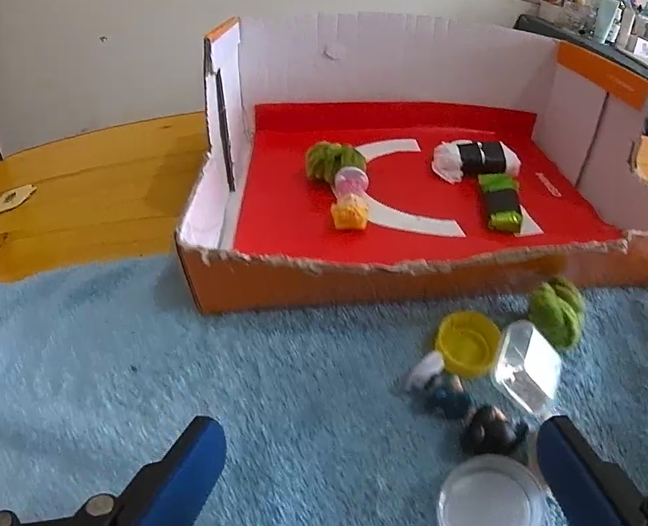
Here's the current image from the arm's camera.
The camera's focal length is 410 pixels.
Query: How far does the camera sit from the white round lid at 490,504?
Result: 0.122 metres
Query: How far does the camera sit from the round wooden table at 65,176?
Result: 0.338 metres
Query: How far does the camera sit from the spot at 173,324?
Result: 0.194 metres
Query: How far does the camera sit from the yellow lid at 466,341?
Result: 0.175 metres
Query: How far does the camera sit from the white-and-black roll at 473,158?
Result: 0.278 metres
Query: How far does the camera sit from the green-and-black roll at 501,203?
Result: 0.242 metres
